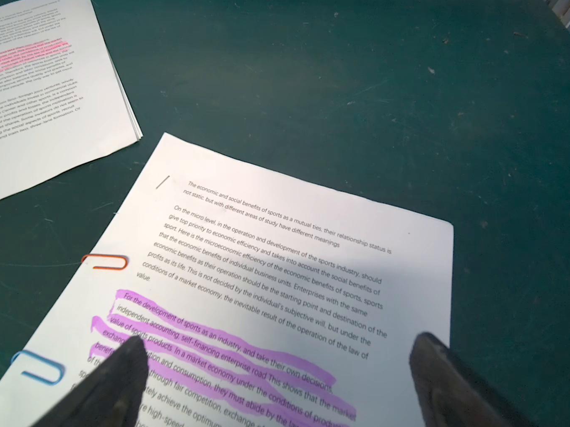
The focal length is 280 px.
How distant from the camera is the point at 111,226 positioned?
18.8 centimetres

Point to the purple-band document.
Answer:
[306,228]

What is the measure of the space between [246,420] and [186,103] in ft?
0.73

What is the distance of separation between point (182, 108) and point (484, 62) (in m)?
0.29

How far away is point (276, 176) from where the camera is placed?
0.21 meters

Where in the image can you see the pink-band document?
(2, 134)

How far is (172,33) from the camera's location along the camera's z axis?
0.965 ft

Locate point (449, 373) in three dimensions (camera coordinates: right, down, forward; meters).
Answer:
(0.045, 0.041, 0.082)

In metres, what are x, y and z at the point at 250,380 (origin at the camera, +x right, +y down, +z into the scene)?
(-0.018, 0.079, 0.149)

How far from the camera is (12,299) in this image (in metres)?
0.17

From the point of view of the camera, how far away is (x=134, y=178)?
0.677 ft

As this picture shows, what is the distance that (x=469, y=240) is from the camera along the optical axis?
18.7cm

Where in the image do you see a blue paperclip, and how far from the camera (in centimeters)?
[38,367], 15.0 centimeters

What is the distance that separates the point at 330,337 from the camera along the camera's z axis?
6.26 inches

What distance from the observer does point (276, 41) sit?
28.6 centimetres

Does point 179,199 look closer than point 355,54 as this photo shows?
Yes

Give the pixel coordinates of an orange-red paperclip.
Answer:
(106, 262)

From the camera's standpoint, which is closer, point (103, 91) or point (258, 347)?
point (258, 347)

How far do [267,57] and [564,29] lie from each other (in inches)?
12.46

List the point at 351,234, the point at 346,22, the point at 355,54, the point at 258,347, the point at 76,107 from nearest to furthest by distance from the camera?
1. the point at 258,347
2. the point at 351,234
3. the point at 76,107
4. the point at 355,54
5. the point at 346,22

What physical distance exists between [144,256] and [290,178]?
4.32 inches
